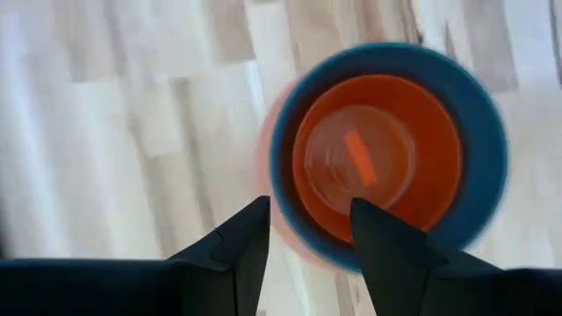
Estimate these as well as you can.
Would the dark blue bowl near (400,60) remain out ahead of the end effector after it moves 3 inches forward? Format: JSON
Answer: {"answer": true}
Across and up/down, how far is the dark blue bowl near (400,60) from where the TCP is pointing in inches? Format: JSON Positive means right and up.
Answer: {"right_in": 4, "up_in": 2}
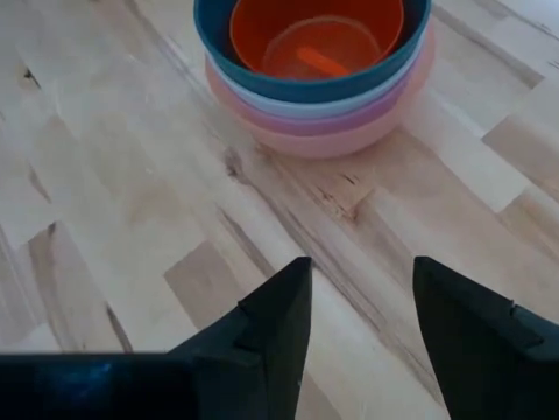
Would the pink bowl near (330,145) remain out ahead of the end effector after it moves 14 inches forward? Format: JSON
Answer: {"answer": false}
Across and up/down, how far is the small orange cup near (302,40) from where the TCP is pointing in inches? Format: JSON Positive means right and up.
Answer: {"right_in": -1, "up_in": 3}
